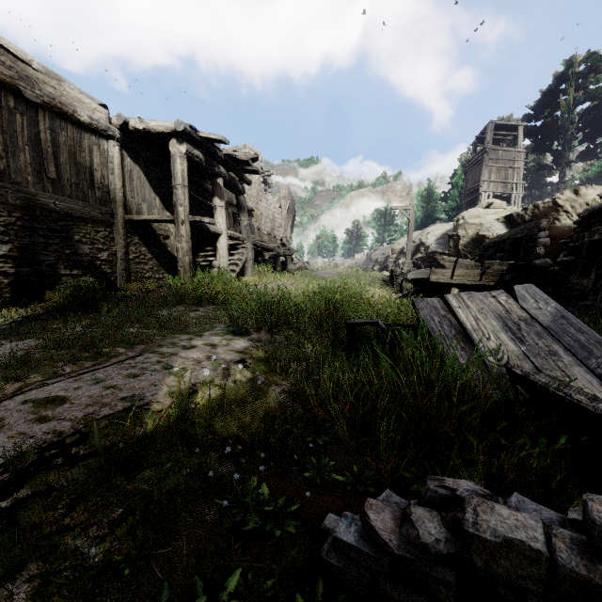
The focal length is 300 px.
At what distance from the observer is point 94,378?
9.50ft

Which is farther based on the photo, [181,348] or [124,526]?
[181,348]

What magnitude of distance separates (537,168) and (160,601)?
39.1 meters

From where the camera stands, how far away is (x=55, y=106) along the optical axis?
7.31m

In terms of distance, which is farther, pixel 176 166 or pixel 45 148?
pixel 176 166

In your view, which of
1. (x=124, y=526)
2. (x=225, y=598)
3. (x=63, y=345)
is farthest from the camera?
(x=63, y=345)

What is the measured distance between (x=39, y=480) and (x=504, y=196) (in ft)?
106

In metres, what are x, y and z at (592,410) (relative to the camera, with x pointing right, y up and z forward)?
(1.68, -0.63, 1.73)

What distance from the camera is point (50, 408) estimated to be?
233 cm

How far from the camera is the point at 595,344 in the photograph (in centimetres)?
282

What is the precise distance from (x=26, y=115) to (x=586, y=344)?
10.7 meters

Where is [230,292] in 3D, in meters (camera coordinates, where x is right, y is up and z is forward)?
(-1.75, 0.22, 7.50)

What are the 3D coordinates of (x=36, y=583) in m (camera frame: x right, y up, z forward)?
(-1.03, -1.10, 1.18)

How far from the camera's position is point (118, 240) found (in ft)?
29.8

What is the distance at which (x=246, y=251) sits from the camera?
12969 millimetres

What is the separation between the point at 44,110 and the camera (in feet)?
23.5

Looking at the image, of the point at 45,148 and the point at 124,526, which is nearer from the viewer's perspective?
the point at 124,526

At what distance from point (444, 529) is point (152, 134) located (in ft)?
35.8

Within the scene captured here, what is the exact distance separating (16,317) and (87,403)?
14.6 ft

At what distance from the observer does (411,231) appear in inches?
763

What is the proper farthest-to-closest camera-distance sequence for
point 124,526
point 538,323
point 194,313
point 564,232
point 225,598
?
point 564,232 → point 194,313 → point 538,323 → point 124,526 → point 225,598

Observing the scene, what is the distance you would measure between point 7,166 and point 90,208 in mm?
1948

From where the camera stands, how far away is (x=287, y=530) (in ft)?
4.95
